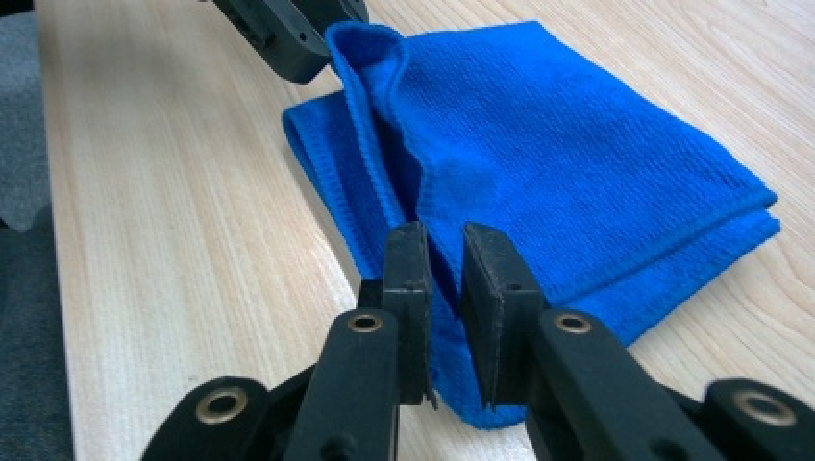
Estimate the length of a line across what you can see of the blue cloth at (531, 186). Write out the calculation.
Actual size ≈ 14.4 cm
Edge pixels: (425, 35), (637, 337)
Apparent size = √((637 − 425)² + (337 − 35)²) = 369 px
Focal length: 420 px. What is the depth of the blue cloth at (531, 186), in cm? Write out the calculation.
Depth = focal length × actual size ÷ apparent size = 420 × 14.4 ÷ 369 = 16.4 cm
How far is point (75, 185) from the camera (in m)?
0.181
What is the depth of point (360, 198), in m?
0.158
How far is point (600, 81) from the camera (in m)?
0.182
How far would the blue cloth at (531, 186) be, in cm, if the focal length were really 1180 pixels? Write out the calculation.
Depth = focal length × actual size ÷ apparent size = 1180 × 14.4 ÷ 369 = 46.0 cm
